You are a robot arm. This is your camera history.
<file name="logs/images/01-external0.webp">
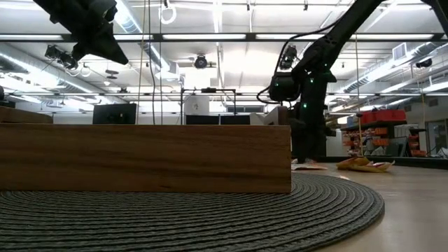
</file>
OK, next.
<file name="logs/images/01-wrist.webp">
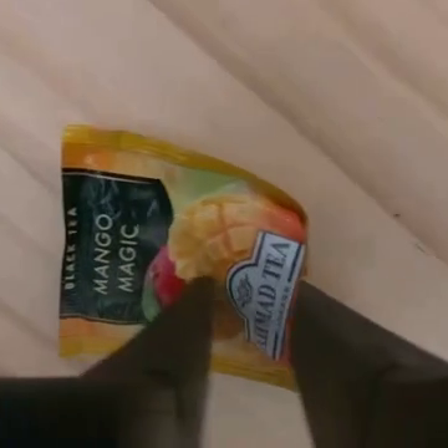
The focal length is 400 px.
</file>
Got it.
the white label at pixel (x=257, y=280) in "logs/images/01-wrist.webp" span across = 1.6 cm
